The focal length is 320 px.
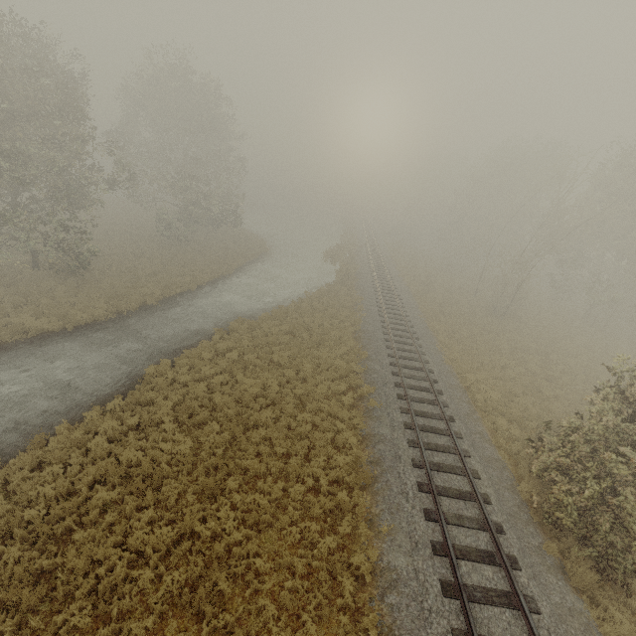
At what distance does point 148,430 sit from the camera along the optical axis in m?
11.9

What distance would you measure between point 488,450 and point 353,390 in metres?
6.42

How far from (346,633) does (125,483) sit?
7.53 m

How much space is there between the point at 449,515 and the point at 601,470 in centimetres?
494

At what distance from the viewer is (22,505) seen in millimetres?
9180

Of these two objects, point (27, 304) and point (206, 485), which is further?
point (27, 304)

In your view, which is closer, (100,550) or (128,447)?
(100,550)

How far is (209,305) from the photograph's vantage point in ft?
76.9

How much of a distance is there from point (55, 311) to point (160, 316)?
5.47 m

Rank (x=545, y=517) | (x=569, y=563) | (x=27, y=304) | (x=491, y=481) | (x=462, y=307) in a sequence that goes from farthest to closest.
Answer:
(x=462, y=307) > (x=27, y=304) > (x=491, y=481) > (x=545, y=517) > (x=569, y=563)

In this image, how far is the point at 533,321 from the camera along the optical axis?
96.5 feet

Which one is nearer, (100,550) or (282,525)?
(100,550)

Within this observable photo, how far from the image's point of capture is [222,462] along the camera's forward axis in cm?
1070

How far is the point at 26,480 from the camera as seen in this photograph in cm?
977

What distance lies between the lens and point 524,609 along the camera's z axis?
313 inches

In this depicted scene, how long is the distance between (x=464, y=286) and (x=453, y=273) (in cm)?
481

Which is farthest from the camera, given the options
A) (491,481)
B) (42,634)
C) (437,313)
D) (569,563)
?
(437,313)

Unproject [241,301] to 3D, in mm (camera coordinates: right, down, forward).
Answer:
(-5992, -1292, 25062)
